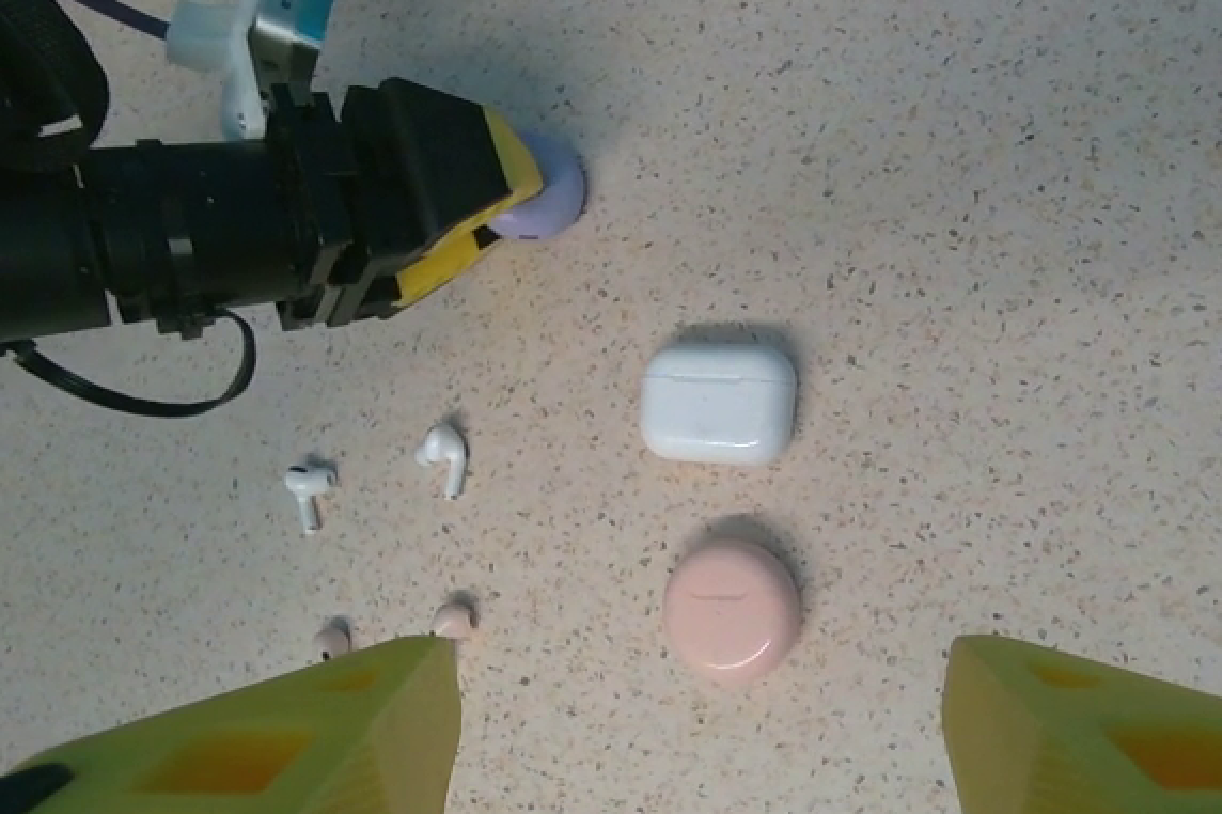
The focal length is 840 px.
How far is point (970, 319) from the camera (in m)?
0.296
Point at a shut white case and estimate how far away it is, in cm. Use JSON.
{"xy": [721, 402], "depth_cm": 30.4}
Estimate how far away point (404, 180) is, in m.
0.280
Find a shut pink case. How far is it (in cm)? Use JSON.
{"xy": [731, 607], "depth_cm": 28.7}
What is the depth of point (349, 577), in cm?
38.0
